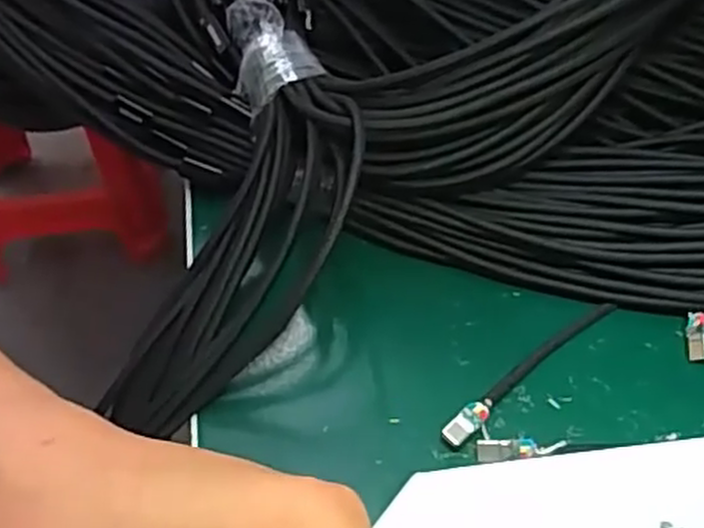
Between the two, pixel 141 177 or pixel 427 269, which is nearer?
pixel 427 269

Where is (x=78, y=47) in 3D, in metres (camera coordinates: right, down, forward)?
(-0.125, -0.099, 0.361)

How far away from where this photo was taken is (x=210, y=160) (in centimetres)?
35.6

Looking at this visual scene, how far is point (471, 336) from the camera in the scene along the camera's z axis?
1.025 feet

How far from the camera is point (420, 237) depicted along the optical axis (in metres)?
0.338

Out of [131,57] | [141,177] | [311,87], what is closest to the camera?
[311,87]

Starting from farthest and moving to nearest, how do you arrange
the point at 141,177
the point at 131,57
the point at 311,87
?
the point at 141,177 > the point at 131,57 > the point at 311,87

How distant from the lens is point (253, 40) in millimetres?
332

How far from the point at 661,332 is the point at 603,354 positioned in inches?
1.12

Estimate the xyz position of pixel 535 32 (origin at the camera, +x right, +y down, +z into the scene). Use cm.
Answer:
(6.7, -8.4, 28.5)

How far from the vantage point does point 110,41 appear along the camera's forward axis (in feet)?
1.165

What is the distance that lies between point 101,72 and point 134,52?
0.019 metres

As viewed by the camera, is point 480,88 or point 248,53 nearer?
point 480,88

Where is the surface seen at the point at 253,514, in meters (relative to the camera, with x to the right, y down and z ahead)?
(-0.019, 0.049, 0.154)

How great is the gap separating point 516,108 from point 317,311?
115 millimetres

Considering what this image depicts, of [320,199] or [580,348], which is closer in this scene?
[580,348]

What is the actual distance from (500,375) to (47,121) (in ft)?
0.983

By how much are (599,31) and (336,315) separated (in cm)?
15.0

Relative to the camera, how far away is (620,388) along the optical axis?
0.297m

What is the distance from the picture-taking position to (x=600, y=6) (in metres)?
0.285

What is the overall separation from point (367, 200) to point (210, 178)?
76 mm

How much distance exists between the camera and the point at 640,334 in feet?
1.034

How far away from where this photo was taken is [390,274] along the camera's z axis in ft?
1.111
